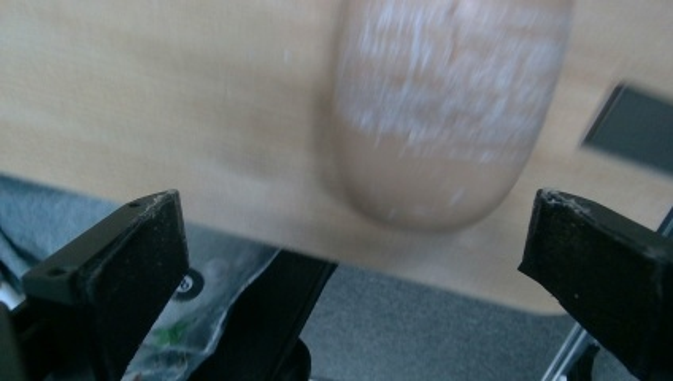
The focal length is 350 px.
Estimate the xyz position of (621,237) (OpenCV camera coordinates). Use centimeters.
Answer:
(5.4, 0.9, 6.5)

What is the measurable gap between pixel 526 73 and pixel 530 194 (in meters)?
0.053

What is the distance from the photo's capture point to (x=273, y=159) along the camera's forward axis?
0.398 ft

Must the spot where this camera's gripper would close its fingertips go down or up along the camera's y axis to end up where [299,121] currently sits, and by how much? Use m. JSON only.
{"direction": "up", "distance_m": 0.030}

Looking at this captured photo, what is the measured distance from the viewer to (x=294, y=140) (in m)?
0.118

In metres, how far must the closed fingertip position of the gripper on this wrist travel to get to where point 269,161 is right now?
0.038

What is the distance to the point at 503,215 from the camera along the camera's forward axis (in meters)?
0.124

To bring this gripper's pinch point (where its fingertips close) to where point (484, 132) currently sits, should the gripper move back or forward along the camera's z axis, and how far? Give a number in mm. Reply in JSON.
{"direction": "back", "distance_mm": 25}

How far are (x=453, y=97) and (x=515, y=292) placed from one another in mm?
92

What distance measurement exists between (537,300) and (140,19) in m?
0.174

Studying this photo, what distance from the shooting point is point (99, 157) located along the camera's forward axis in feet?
0.409

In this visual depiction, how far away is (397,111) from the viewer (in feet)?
0.284

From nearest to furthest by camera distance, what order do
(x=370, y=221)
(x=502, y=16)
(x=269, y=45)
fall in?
1. (x=502, y=16)
2. (x=269, y=45)
3. (x=370, y=221)

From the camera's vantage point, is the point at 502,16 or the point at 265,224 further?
the point at 265,224

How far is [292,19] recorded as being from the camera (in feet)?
0.342

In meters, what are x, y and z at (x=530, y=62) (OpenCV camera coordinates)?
(0.046, -0.030, 0.081)

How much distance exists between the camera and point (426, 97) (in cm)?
8.4

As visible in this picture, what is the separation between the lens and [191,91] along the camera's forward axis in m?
0.114

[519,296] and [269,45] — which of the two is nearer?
[269,45]

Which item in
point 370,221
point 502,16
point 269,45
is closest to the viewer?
point 502,16

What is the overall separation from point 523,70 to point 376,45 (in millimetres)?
35

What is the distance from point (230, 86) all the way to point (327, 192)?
0.159 ft

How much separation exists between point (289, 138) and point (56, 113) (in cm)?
8.3

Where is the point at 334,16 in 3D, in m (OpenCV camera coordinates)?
(-0.001, -0.052, 0.103)

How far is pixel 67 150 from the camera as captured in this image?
0.124 metres

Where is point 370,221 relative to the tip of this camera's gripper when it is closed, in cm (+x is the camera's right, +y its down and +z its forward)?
(0.4, 0.5, 1.6)
